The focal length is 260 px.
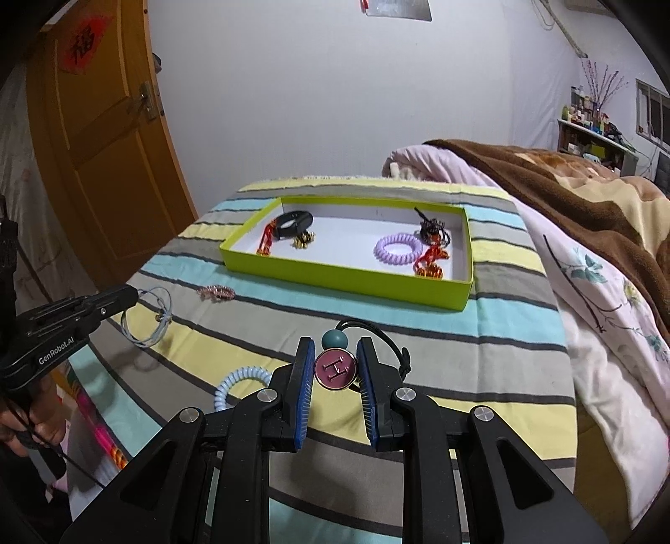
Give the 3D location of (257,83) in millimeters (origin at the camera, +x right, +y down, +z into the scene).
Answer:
(-374, -981, 956)

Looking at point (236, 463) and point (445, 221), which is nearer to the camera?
point (236, 463)

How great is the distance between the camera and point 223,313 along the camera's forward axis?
253mm

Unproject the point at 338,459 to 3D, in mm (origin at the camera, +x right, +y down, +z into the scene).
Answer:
(3, 113, 136)

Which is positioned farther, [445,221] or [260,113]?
[260,113]

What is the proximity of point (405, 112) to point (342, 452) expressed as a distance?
4.951 ft

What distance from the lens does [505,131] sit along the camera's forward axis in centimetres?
125.6

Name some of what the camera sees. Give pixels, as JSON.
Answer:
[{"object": "thin pale-blue cord bracelet", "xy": [147, 318]}]

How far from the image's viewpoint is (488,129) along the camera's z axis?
124.6cm

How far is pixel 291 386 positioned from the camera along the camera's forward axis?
0.080m

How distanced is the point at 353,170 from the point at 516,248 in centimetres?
124.0

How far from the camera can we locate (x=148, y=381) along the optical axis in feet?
0.618

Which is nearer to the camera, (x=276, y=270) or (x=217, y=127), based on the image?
(x=276, y=270)

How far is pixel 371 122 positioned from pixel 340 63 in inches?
14.78

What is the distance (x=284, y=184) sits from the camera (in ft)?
1.726

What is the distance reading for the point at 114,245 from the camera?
1.044 m

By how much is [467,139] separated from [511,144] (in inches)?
17.57

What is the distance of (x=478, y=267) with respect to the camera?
0.245 metres
